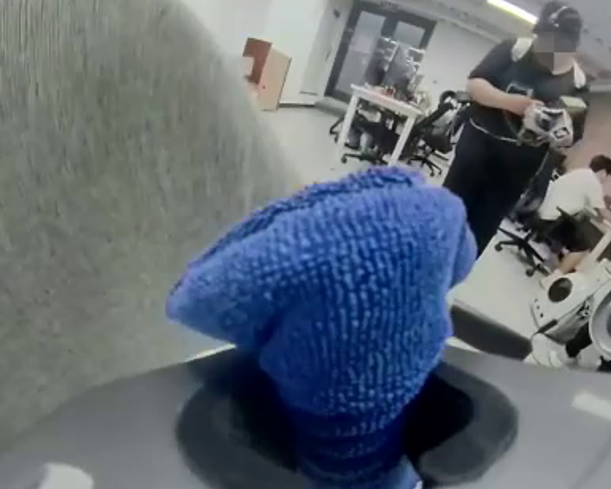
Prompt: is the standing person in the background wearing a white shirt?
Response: no, it's a dark one

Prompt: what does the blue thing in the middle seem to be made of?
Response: ribbed terry fabric

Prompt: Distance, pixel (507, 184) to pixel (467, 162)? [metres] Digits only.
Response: 0.230

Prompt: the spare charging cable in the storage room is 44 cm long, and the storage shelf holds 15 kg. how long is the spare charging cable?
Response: 44 cm

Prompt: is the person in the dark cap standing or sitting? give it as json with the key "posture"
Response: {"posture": "standing"}

